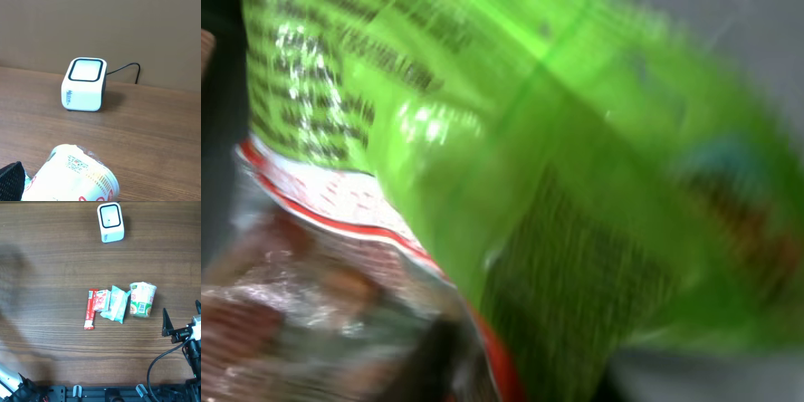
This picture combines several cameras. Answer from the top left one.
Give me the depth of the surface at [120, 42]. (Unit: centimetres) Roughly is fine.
approx. 60 centimetres
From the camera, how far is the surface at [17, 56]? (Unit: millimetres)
approx. 749 millimetres
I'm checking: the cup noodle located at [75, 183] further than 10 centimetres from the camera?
yep
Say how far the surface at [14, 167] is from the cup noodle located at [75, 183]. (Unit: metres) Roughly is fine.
approx. 0.15 metres
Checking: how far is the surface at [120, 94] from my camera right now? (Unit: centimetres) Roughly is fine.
approx. 58 centimetres
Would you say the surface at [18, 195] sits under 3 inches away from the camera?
nope
